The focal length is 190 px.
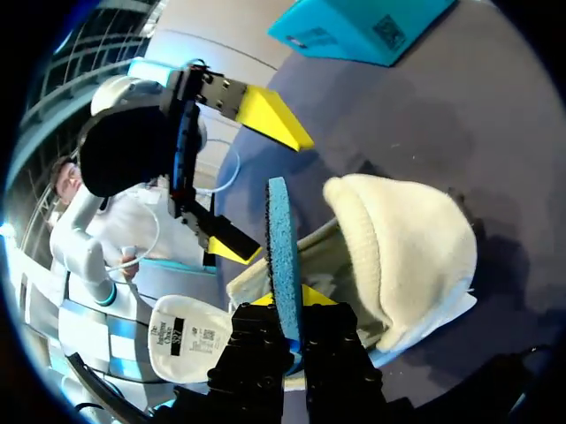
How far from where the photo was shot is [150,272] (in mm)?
1571

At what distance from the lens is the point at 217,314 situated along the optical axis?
121 mm

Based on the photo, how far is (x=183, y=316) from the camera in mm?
110

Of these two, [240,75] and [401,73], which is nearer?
[401,73]

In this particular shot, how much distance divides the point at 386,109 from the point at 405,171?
8.6cm

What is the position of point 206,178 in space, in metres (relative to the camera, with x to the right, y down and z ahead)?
(-1.172, -0.510, 2.237)

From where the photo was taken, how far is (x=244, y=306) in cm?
8.0

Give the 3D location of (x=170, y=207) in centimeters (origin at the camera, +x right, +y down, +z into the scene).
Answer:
(-11.5, -0.9, 14.4)

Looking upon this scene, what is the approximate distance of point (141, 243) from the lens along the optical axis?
594 millimetres

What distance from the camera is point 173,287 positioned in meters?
1.662

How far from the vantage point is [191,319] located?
11.4cm

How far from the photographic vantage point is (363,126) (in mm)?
193

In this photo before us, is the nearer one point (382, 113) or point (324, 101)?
point (382, 113)

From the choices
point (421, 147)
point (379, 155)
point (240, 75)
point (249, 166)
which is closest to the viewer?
point (421, 147)

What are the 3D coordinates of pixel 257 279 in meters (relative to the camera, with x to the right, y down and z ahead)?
(-0.023, 0.038, 0.108)

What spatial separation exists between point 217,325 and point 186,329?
0.028m

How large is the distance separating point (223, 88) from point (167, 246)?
0.799 metres

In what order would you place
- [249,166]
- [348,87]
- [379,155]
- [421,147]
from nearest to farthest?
[421,147] → [379,155] → [348,87] → [249,166]

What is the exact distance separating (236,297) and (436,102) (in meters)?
0.243

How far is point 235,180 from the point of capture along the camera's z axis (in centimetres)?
55.8

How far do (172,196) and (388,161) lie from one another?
0.204m

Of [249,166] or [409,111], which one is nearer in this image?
[409,111]

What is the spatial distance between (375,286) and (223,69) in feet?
5.926
